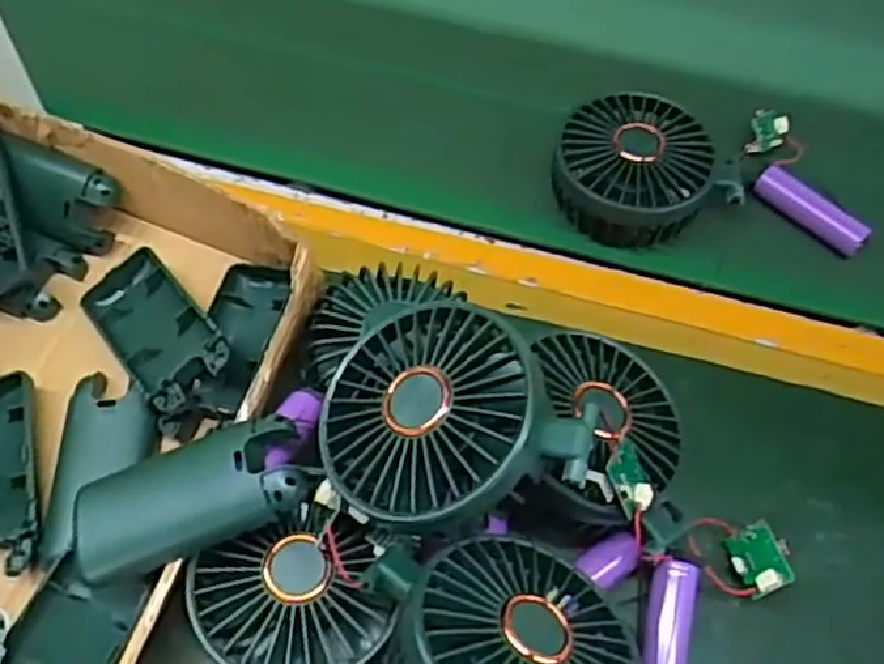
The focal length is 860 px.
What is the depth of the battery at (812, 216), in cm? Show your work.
Opposite edges: (759, 175), (862, 246)
True size ~ 7.0 cm
Size in the image = sqrt((862 - 759)**2 + (246 - 175)**2) = 125 px
Depth = focal length * true size / size in the image = 860 * 7.0 / 125 = 48.2 cm
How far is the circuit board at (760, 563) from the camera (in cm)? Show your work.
Opposite edges: (745, 526), (777, 590)
True size ~ 3.1 cm
Size in the image = sqrt((777 - 745)**2 + (590 - 526)**2) = 72 px
Depth = focal length * true size / size in the image = 860 * 3.1 / 72 = 37.0 cm
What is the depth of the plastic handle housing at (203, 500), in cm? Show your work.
Opposite edges: (72, 569), (302, 475)
True size ~ 9.7 cm
Size in the image = sqrt((302 - 72)**2 + (569 - 475)**2) = 248 px
Depth = focal length * true size / size in the image = 860 * 9.7 / 248 = 33.6 cm
